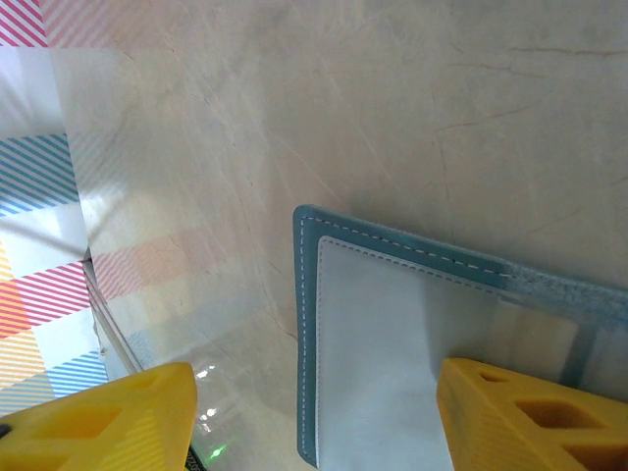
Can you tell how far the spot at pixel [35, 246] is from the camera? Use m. 0.465
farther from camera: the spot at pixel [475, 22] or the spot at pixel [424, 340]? spot at pixel [424, 340]
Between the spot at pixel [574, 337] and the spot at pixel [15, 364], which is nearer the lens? spot at pixel [574, 337]
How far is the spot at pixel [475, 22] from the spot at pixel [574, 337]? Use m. 0.064
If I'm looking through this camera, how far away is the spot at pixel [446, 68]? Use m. 0.080
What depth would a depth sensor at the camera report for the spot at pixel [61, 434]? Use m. 0.067
